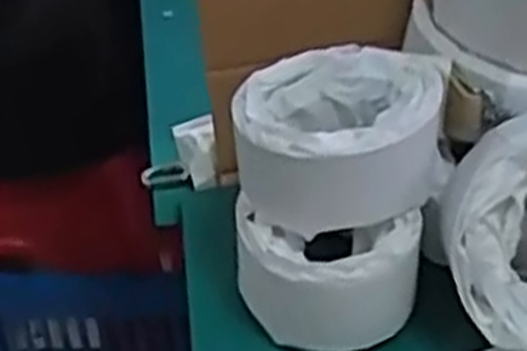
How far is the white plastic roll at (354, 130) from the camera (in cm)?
48.2
